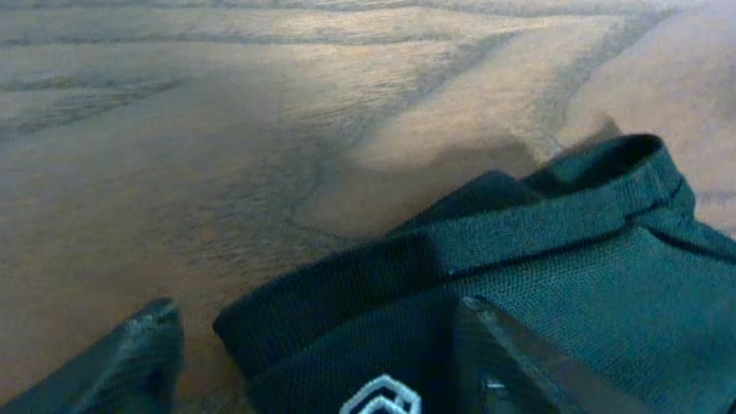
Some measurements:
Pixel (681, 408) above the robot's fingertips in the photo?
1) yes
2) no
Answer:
2)
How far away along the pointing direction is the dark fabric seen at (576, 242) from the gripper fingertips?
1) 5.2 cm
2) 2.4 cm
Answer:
2)
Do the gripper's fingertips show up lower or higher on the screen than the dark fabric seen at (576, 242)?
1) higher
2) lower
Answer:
2)
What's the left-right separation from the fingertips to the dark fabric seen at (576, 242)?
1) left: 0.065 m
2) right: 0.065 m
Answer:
2)
